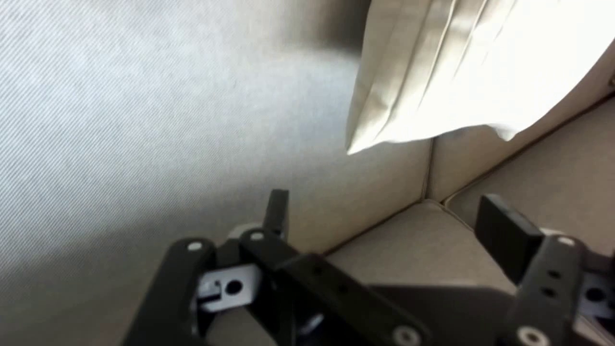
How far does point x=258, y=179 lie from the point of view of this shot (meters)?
0.289 m from the camera.
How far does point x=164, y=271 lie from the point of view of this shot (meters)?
0.097 m from the camera.
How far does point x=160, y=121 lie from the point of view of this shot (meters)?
0.224 m from the camera.
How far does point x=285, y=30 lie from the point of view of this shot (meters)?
0.250 m from the camera.
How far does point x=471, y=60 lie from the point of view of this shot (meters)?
0.213 m from the camera.
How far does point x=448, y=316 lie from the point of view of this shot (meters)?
0.084 m from the camera.
